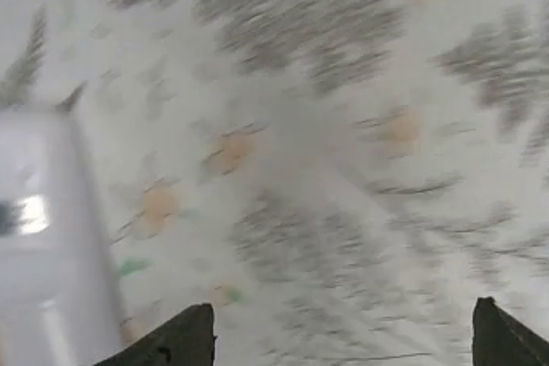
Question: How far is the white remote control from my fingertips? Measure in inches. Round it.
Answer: approx. 5 inches

